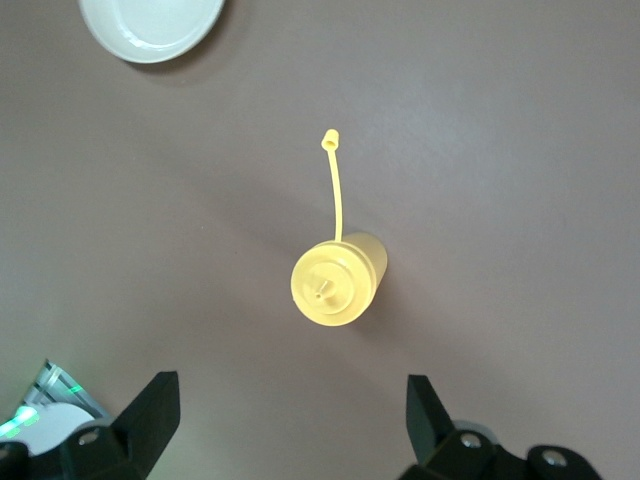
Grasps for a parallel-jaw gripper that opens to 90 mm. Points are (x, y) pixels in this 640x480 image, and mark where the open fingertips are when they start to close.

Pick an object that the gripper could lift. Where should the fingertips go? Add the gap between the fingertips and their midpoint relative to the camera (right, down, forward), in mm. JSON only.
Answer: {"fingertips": [[313, 163], [353, 164]], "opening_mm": 45, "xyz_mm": [12, -86, 431]}

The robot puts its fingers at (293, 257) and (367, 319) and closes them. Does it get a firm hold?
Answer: Yes

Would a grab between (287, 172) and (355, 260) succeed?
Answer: No

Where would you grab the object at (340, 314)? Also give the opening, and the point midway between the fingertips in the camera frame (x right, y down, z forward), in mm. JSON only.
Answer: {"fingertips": [[302, 241], [370, 320]], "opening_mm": 81, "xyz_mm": [11, 30, 301]}

